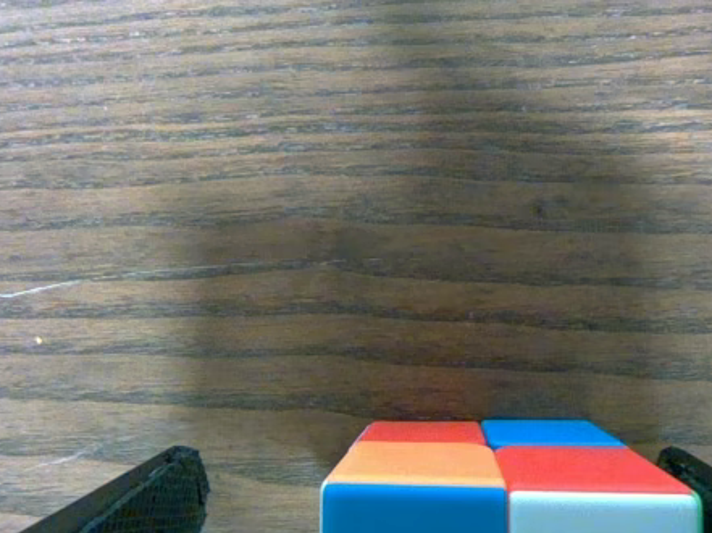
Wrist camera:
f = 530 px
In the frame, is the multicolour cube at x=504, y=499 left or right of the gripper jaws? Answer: right
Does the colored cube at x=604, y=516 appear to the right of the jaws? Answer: Yes
